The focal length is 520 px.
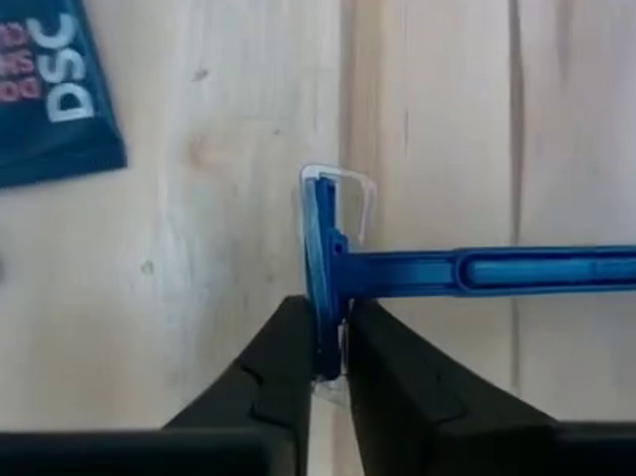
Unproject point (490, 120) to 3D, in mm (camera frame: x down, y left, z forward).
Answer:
(-29, -43, 132)

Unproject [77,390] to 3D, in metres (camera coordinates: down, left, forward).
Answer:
(0.036, 0.056, 0.118)

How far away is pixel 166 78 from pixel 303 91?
3.3cm

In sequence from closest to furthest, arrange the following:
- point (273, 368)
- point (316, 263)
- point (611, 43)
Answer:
point (273, 368) < point (316, 263) < point (611, 43)

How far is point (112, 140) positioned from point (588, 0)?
125 millimetres

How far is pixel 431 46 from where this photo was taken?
13.1cm

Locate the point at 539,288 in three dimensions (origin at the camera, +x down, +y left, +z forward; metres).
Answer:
(0.011, -0.049, 0.118)

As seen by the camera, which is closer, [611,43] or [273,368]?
[273,368]

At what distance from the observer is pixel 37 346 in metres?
0.118

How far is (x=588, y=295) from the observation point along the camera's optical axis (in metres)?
0.132

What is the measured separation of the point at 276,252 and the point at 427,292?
0.036 meters

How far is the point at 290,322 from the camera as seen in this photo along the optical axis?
9.1cm

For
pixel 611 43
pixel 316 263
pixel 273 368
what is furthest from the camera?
pixel 611 43

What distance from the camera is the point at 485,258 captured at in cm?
11.5

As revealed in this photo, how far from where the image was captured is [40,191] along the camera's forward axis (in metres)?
0.120

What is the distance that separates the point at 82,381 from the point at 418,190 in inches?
3.63

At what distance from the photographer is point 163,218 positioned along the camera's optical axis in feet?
0.401

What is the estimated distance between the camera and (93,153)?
118 millimetres

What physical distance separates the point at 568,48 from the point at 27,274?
14.4 cm

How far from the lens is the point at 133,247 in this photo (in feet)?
0.397

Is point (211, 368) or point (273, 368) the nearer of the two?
point (273, 368)
